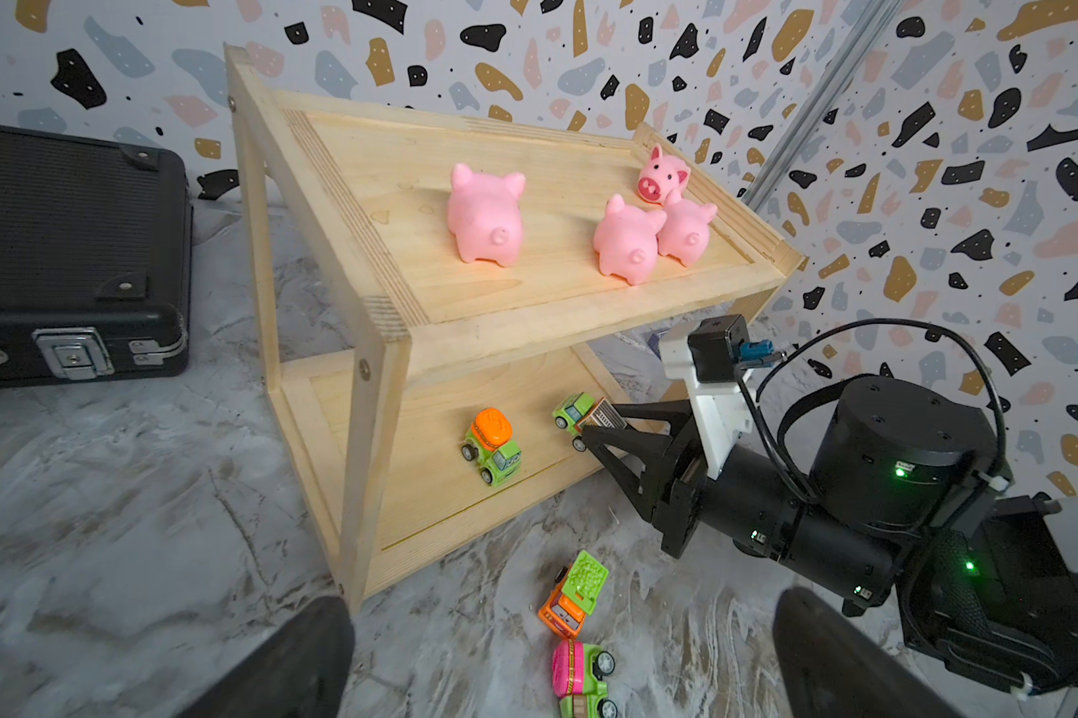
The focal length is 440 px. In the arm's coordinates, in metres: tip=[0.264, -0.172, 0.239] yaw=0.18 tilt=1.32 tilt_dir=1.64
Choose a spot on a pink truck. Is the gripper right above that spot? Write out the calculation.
Pink truck: at (579, 684)
Spot straight below the gripper: below the image
Gap right in the image ≈ 0.095 m
Gap up in the image ≈ 0.040 m
Image right, in the arm's axes = (cos(yaw), sin(yaw)) = (cos(0.18), sin(0.18)) = (0.984, 0.179)
Image up, in the arm's axes = (-sin(yaw), cos(yaw)) = (-0.179, 0.984)
Move = gap right · image right + gap up · image up = 0.095 · (0.984, 0.179) + 0.040 · (-0.179, 0.984) = (0.086, 0.056) m
New position = tip + move = (0.264, -0.172) + (0.086, 0.056) = (0.350, -0.116) m
Length of the move = √(0.086² + 0.056²) = 0.103 m
Lined up (within 0.02 m)? 0.103 ≥ 0.02, so no
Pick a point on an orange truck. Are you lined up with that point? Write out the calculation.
Orange truck: at (574, 593)
Spot straight below the gripper: below the image
Gap right in the image ≈ 0.089 m
Gap up in the image ≈ 0.087 m
Image right, in the arm's axes = (cos(yaw), sin(yaw)) = (cos(0.18), sin(0.18)) = (0.984, 0.179)
Image up, in the arm's axes = (-sin(yaw), cos(yaw)) = (-0.179, 0.984)
Move = gap right · image right + gap up · image up = 0.089 · (0.984, 0.179) + 0.087 · (-0.179, 0.984) = (0.072, 0.102) m
New position = tip + move = (0.264, -0.172) + (0.072, 0.102) = (0.336, -0.070) m
Length of the move = √(0.072² + 0.102²) = 0.125 m
Lined up (within 0.02 m)? 0.125 ≥ 0.02, so no
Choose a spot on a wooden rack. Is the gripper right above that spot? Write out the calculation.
Wooden rack: at (390, 334)
Spot straight below the gripper: below the image
Gap right in the image ≈ -0.053 m
Gap up in the image ≈ 0.061 m
Image right, in the arm's axes = (cos(yaw), sin(yaw)) = (cos(0.18), sin(0.18)) = (0.984, 0.179)
Image up, in the arm's axes = (-sin(yaw), cos(yaw)) = (-0.179, 0.984)
Move = gap right · image right + gap up · image up = -0.053 · (0.984, 0.179) + 0.061 · (-0.179, 0.984) = (-0.063, 0.051) m
New position = tip + move = (0.264, -0.172) + (-0.063, 0.051) = (0.201, -0.121) m
Length of the move = √((-0.063)² + 0.051²) = 0.081 m
Lined up (within 0.02 m)? 0.081 ≥ 0.02, so no
